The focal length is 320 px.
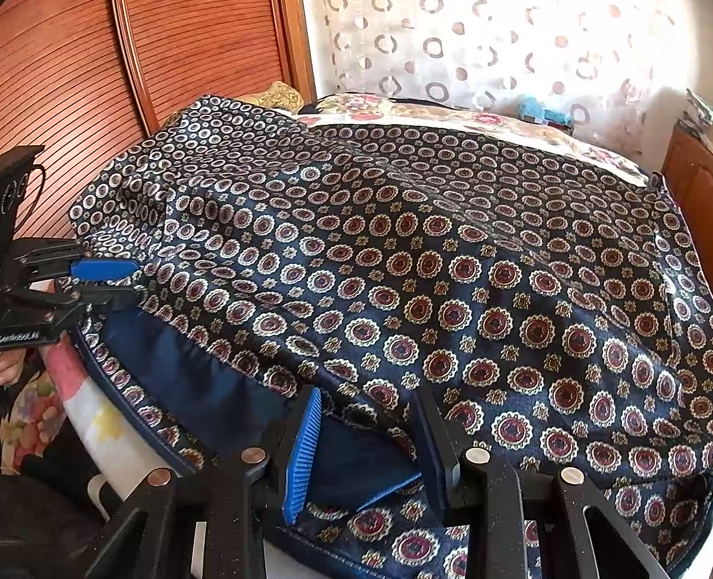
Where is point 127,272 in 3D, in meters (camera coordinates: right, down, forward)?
(-0.158, -0.015, 0.181)

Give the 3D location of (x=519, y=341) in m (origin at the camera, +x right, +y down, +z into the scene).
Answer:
(0.074, 0.023, 0.133)

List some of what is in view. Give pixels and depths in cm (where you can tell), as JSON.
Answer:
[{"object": "navy garment", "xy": [418, 273], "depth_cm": 16.0}, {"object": "bed cover", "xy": [97, 414]}, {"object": "slatted wooden door", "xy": [107, 66]}]

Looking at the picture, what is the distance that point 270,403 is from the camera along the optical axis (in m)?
0.133

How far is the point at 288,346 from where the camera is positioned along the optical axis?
14.2 cm

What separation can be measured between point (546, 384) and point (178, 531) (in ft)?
0.474

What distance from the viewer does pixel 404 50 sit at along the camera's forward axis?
1.520 meters

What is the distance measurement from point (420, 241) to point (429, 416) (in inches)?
3.93

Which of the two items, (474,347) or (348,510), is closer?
(348,510)

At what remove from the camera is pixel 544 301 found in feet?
0.436

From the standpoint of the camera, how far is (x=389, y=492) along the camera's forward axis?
0.333 ft

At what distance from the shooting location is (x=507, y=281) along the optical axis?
144 millimetres

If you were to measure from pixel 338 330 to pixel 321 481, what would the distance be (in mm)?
70

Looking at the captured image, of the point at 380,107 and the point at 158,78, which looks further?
the point at 380,107

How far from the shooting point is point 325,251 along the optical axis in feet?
0.603

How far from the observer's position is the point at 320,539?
9.2cm

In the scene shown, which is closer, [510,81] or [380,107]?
[380,107]

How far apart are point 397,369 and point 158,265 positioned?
0.545 ft
